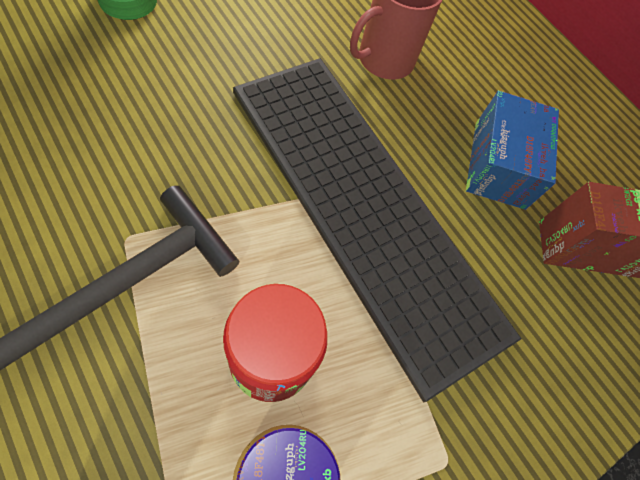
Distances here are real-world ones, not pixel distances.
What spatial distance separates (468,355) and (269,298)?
23.4 centimetres

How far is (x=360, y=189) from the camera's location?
0.538 meters

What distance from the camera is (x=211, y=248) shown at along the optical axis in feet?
1.554

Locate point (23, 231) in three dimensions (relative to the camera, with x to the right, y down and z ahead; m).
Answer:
(-0.312, -0.009, 0.483)

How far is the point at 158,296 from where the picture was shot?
1.549 feet

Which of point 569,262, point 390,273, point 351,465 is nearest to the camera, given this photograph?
point 351,465

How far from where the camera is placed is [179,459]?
414 millimetres

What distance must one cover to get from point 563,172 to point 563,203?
108mm

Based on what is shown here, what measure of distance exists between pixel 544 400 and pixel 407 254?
8.17 inches

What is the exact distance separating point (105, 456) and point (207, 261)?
199 mm

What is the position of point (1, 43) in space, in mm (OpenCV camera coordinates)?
(-403, -248, 580)

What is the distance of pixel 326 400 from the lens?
1.480ft

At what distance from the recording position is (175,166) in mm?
540

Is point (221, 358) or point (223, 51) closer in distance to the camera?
point (221, 358)

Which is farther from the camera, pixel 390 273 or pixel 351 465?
pixel 390 273

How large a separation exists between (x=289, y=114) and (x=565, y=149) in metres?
0.381

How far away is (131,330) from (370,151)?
1.108ft

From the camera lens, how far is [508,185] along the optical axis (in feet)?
1.792

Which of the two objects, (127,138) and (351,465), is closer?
(351,465)

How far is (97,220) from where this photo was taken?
0.499 m

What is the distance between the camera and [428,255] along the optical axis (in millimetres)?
514

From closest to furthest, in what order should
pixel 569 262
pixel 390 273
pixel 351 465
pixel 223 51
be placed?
pixel 351 465
pixel 390 273
pixel 569 262
pixel 223 51

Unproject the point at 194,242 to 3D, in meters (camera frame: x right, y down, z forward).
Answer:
(-0.132, 0.003, 0.482)
